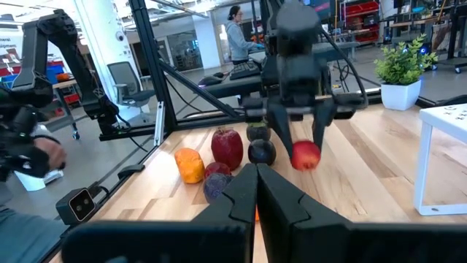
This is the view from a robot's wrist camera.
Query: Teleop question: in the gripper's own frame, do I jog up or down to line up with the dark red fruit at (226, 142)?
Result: In the gripper's frame, pointing straight at the dark red fruit at (226, 142) requires the gripper to move down.
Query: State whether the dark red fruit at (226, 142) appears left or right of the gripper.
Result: Left, that's it.
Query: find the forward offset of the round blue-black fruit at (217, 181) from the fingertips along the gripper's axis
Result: 22.3 centimetres forward.
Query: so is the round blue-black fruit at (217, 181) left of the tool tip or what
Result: Yes
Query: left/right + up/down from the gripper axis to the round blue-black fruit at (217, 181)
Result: Move the gripper 3.8 centimetres left and 14.1 centimetres down.
